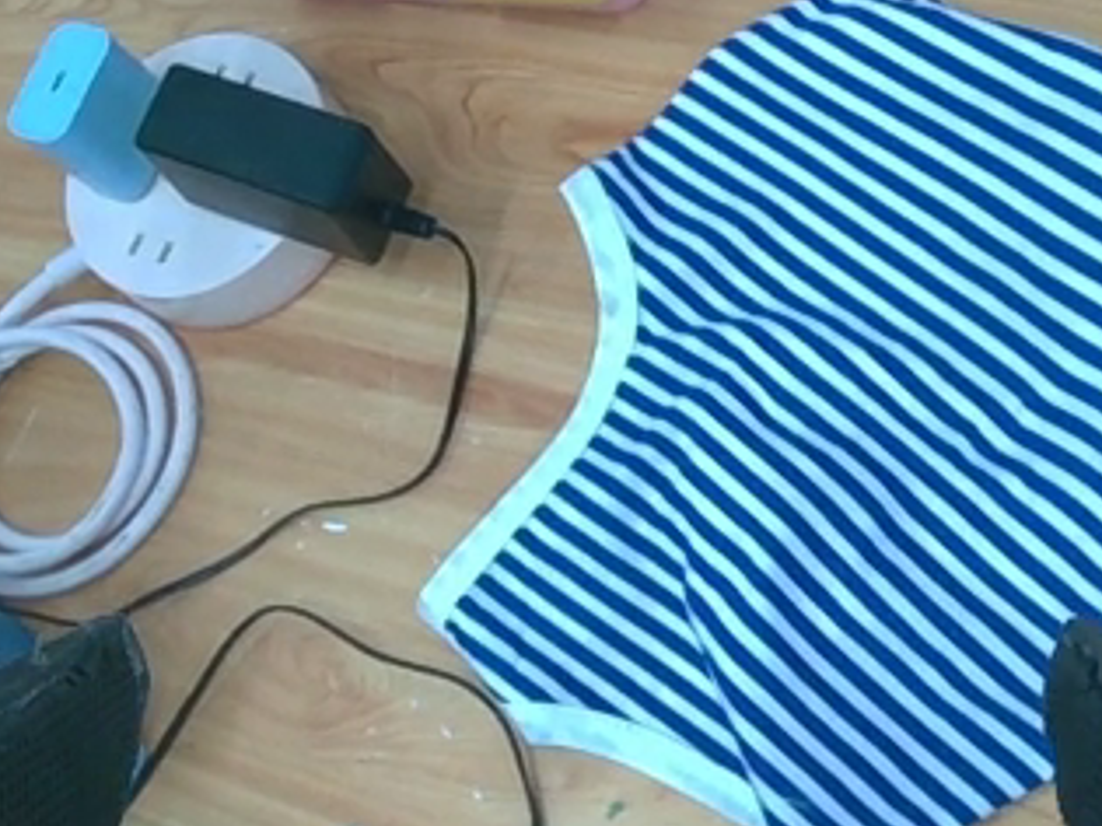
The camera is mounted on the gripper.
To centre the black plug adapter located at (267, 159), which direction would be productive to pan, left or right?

Left

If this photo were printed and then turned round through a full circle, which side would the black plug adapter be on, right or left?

Left

